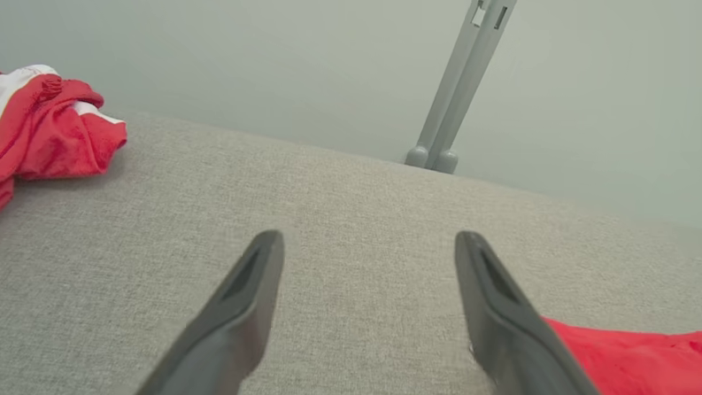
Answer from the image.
Say whether pixel (177,273) is located less than 400 millimetres from the camera that shot this. Reply YES or NO.
Answer:
YES
What's the distance from my viewpoint to pixel (235,35)?
Answer:
582 millimetres
Give an estimate of the distance between pixel (574,161) and pixel (235,35).
Answer:
580 millimetres
I want to know how far pixel (574,161) is from the camera.
Answer:
745 millimetres
Need to know if pixel (139,288) is further from the camera than pixel (623,70). Reply YES or NO.
Answer:
NO
Pixel (407,280) is how far from the camera?
Answer:
297 millimetres
